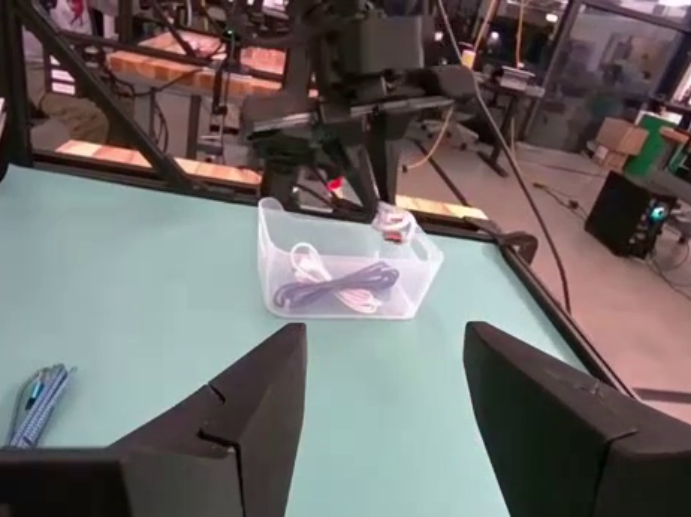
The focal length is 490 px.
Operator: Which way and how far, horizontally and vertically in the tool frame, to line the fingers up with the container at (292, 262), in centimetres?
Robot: Go 6.8 cm left and 10.9 cm down.
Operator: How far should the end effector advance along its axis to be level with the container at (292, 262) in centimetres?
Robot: Close to 35.3 cm.
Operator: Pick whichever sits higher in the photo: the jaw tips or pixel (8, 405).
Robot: The jaw tips are higher in the photo.
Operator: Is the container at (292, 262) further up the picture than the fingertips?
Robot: Yes.
